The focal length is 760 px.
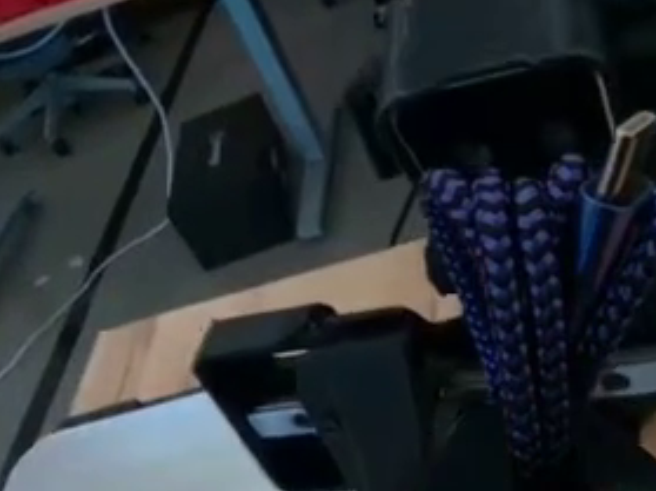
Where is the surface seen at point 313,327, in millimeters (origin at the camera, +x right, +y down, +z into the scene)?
(-3, 19, 177)

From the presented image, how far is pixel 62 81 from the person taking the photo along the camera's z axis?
133.74 inches

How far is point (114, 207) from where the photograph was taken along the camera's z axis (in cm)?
273.2

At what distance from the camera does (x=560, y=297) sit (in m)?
0.089

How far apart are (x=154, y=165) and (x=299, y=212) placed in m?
0.935

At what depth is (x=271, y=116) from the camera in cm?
242.3

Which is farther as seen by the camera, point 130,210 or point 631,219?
point 130,210

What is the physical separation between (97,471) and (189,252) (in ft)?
6.257

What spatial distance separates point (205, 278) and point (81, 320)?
1.290 ft

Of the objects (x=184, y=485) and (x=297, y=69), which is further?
(x=297, y=69)

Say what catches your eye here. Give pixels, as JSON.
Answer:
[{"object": "metal plug", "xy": [624, 146]}]

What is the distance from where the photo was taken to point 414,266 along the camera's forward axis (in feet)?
1.796

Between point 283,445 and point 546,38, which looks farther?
point 283,445

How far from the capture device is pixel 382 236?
1.965m

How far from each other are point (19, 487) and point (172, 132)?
2634 millimetres

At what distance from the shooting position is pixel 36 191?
120.67 inches

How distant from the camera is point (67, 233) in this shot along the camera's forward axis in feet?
8.955

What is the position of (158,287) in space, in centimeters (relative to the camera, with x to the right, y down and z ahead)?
(-46.0, 12.4, 225.2)
